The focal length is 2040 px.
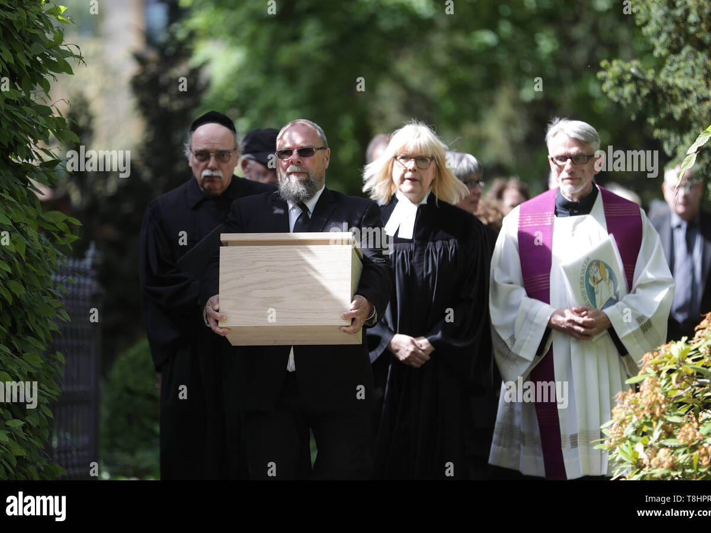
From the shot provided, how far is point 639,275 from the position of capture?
552 inches

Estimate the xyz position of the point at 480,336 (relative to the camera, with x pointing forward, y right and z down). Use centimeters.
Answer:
(1409, 87, 49)

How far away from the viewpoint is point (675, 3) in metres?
15.9

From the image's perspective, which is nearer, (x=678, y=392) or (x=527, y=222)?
(x=678, y=392)

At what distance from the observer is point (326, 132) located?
39.9 meters

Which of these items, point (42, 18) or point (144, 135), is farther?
point (144, 135)

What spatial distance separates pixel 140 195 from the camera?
3617 centimetres

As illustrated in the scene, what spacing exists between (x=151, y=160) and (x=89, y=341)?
15.5 metres

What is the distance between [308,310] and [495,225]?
19.2 feet

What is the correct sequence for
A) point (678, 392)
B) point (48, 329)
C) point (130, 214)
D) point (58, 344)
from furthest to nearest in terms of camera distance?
point (130, 214) → point (58, 344) → point (48, 329) → point (678, 392)

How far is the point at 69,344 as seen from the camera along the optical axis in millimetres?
19836

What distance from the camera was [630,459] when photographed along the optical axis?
10.1 meters

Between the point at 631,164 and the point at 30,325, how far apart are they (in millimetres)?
5647

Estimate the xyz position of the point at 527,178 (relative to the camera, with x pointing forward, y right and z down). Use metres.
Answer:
(39.12, 3.31, -1.69)

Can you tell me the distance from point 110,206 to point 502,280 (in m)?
22.5

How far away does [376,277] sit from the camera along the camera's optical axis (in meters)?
12.1

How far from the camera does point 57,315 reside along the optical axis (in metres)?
12.7

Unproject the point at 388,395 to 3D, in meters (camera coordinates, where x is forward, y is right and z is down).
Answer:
(14.05, 0.23, 0.89)

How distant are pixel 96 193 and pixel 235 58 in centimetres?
718

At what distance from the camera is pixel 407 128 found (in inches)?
559

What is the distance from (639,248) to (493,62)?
86.2ft

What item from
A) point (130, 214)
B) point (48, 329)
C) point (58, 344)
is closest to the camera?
point (48, 329)
